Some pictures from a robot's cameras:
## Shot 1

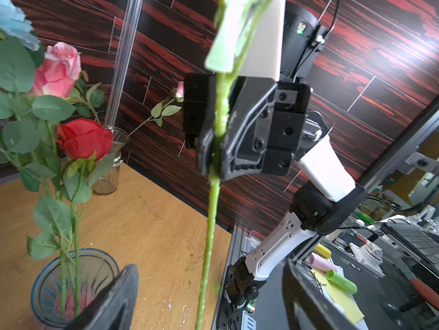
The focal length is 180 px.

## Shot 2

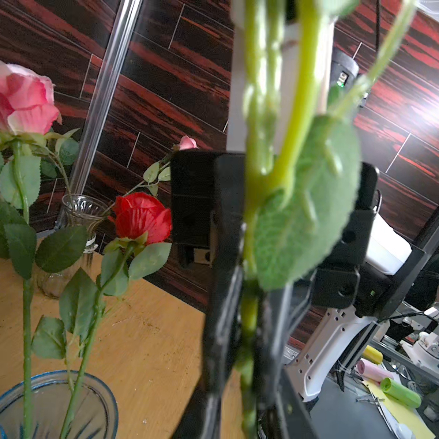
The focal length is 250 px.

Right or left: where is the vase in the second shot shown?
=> left
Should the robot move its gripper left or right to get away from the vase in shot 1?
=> right
